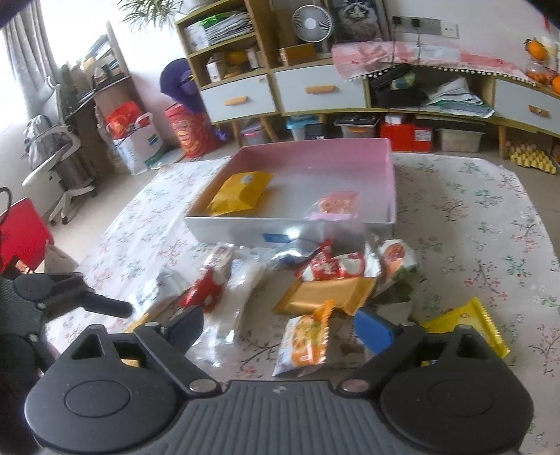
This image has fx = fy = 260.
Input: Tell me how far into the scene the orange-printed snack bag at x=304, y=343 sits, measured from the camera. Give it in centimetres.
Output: The depth of the orange-printed snack bag at x=304, y=343 is 16.5 cm.
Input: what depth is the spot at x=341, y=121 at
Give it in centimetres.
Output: In camera coordinates, the spot at x=341, y=121 has a depth of 102.0 cm.
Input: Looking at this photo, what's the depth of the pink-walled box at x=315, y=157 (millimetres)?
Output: From the lens, the pink-walled box at x=315, y=157 is about 409 mm away.
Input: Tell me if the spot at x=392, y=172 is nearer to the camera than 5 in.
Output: No.
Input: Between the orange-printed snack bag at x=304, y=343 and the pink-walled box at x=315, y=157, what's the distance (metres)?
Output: As the crow flies, the orange-printed snack bag at x=304, y=343 to the pink-walled box at x=315, y=157 is 0.326 m.
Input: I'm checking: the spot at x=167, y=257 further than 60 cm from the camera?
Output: No.
